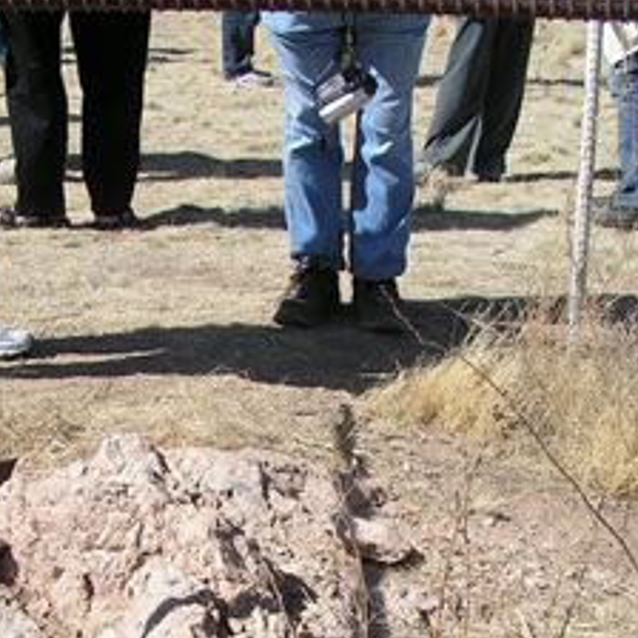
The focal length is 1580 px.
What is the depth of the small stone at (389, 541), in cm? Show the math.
Opposite edges: (354, 540), (416, 547)
Real size ≈ 12.3 cm
Apparent size = √((416 − 354)² + (547 − 540)²) = 62 px
Depth = focal length × real size ÷ apparent size = 1580 × 12.3 ÷ 62 = 313.5 cm
